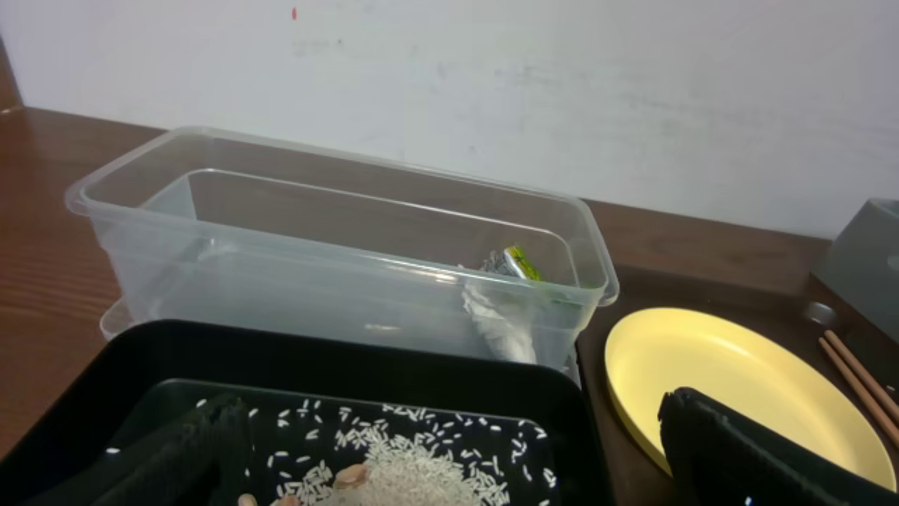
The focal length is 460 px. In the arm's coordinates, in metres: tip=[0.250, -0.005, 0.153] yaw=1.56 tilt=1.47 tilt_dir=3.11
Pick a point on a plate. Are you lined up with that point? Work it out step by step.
Plate: pixel (676, 349)
Spot straight below the gripper: below the picture
Gap right in the picture ≈ 0.216 m
Gap up in the picture ≈ 0.213 m
Picture right, in the arm's axes = (cos(yaw), sin(yaw)) = (cos(1.56), sin(1.56)) = (0.011, 1.000)
Picture up, in the arm's axes = (-sin(yaw), cos(yaw)) = (-1.000, 0.011)
Move = gap right × picture right + gap up × picture up = 0.216 × (0.011, 1.000) + 0.213 × (-1.000, 0.011) = (-0.211, 0.218) m
New position = tip + move = (0.250, -0.005) + (-0.211, 0.218) = (0.039, 0.213) m
Length of the move = √((-0.211)² + 0.218²) = 0.303 m
Lined up (within 0.02 m)? 0.303 ≥ 0.02, so no
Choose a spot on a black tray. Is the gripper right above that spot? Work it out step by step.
Black tray: pixel (173, 363)
Spot straight below the gripper: below the picture
Gap right in the picture ≈ -0.140 m
Gap up in the picture ≈ 0.129 m
Picture right, in the arm's axes = (cos(yaw), sin(yaw)) = (cos(1.56), sin(1.56)) = (0.011, 1.000)
Picture up, in the arm's axes = (-sin(yaw), cos(yaw)) = (-1.000, 0.011)
Move = gap right × picture right + gap up × picture up = -0.140 × (0.011, 1.000) + 0.129 × (-1.000, 0.011) = (-0.131, -0.139) m
New position = tip + move = (0.250, -0.005) + (-0.131, -0.139) = (0.119, -0.144) m
Length of the move = √((-0.131)² + (-0.139)²) = 0.191 m
Lined up (within 0.02 m)? 0.191 ≥ 0.02, so no
